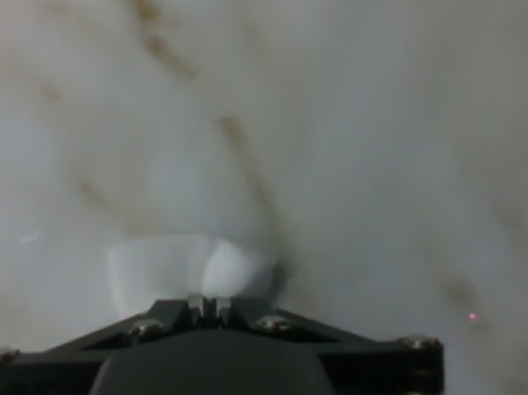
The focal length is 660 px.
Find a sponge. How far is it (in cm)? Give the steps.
Location: (188, 270)
Endpoints: (108, 280), (274, 260)
Apparent size = √((274 − 108)² + (280 − 260)²) = 167 px
Actual size ≈ 6.9 cm
Distance from the camera = focal length × actual size ÷ apparent size = 660 × 6.9 ÷ 167 = 27.3 cm
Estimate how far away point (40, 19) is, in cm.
27.5
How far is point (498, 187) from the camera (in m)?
0.263
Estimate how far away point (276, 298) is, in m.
0.267
